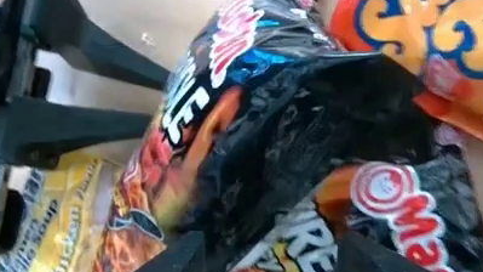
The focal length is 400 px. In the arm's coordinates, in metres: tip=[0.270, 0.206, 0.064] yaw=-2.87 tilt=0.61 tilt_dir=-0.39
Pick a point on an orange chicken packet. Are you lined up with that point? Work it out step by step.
Orange chicken packet: at (465, 41)
Spot straight below the gripper: (324, 241)
Error right in the image ≈ 0.044 m
Error up in the image ≈ 0.065 m
Image right, in the arm's axes = (cos(yaw), sin(yaw)) = (cos(-2.87), sin(-2.87)) = (-0.963, -0.268)
Image up, in the arm's axes = (-sin(yaw), cos(yaw)) = (0.268, -0.963)
Move = error right · image right + error up · image up = 0.044 · (-0.963, -0.268) + 0.065 · (0.268, -0.963) = (-0.025, -0.074) m
New position = tip + move = (0.270, 0.206) + (-0.025, -0.074) = (0.245, 0.132) m
Length of the move = √((-0.025)² + (-0.074)²) = 0.078 m
Lined up (within 0.02 m)? 0.078 ≥ 0.02, so no
